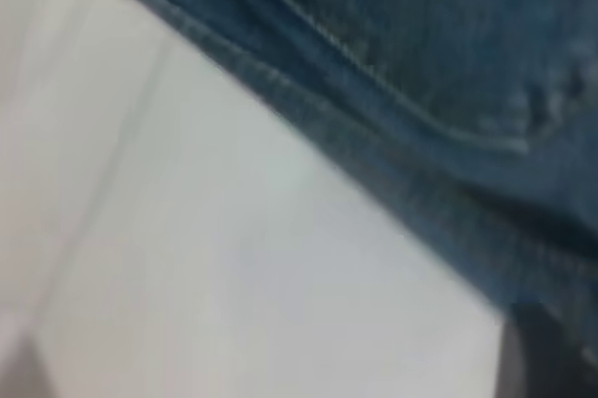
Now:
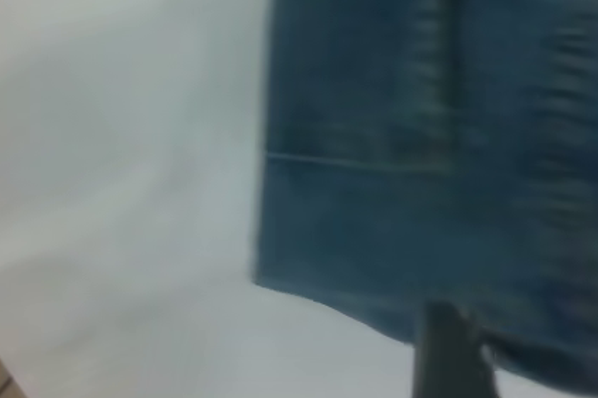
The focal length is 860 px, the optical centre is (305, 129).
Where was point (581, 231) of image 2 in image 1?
out of view
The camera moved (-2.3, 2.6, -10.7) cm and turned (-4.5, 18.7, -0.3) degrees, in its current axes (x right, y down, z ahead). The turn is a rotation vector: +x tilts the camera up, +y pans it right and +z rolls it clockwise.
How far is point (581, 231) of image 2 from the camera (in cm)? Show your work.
In image 1: out of view, so can't triangulate
Estimated depth ≈ 31.8 cm
